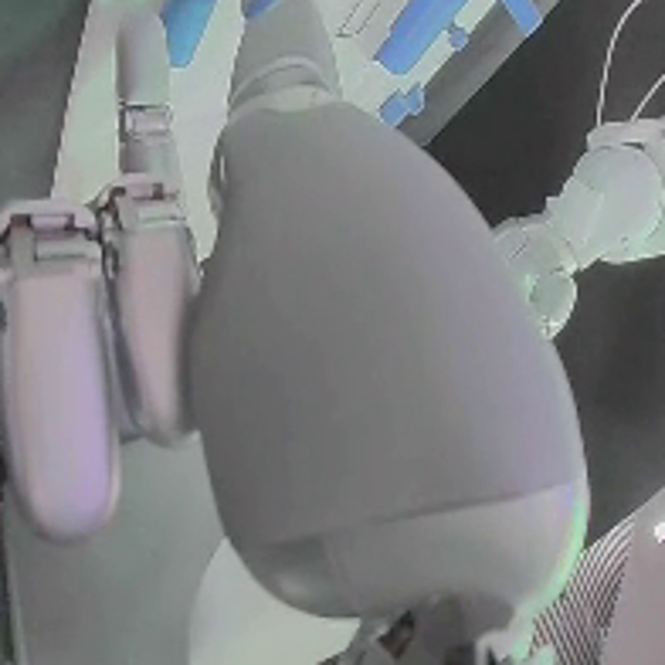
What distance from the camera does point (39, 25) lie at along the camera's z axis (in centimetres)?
9.2

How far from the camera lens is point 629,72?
638mm

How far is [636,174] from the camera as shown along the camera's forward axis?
0.390 m

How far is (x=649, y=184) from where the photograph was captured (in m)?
0.387

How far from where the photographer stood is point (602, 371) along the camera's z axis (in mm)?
1066

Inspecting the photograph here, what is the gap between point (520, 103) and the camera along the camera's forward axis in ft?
2.489

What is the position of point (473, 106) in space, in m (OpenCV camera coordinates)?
(0.275, -0.320, 0.804)

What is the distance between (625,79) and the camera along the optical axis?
0.644 meters

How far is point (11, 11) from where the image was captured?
3.21 inches

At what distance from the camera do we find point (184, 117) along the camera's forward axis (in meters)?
0.180
